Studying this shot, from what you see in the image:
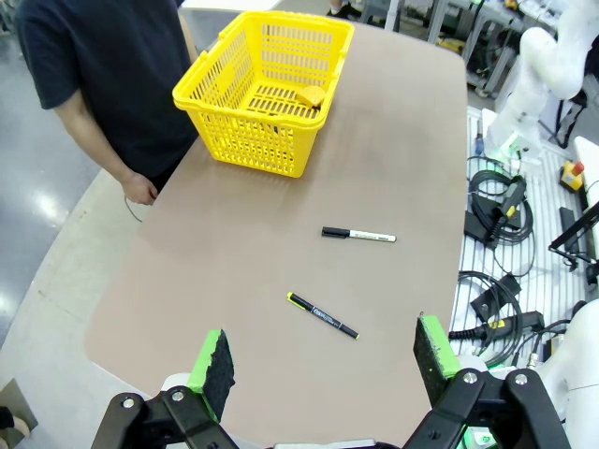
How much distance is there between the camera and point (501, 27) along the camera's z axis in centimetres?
189.5

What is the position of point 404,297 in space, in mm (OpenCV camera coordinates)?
(183, 120, 558)

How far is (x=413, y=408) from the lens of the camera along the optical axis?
467 millimetres

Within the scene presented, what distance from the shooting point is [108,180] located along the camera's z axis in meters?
1.75

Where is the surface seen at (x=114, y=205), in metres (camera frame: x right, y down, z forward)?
(-1.010, -0.127, 1.673)

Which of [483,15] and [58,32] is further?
[483,15]

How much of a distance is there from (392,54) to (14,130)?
287.4 centimetres

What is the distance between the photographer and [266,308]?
1.781ft

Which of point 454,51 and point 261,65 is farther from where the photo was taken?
point 454,51

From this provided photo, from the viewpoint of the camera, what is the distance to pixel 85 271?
4.865 feet

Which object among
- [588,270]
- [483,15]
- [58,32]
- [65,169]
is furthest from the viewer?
[65,169]

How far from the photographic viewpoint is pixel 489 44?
2063 millimetres

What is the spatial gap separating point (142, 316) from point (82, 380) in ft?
3.77

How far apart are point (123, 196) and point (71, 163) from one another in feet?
1.89

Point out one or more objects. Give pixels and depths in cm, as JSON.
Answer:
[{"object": "floor", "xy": [47, 253], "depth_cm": 151.9}, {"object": "small rounded yellow tape measure", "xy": [311, 96], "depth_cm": 75.0}]

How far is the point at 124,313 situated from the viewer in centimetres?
52.5

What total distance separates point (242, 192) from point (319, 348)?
32.5 centimetres

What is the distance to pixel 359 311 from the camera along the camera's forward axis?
54.5 centimetres
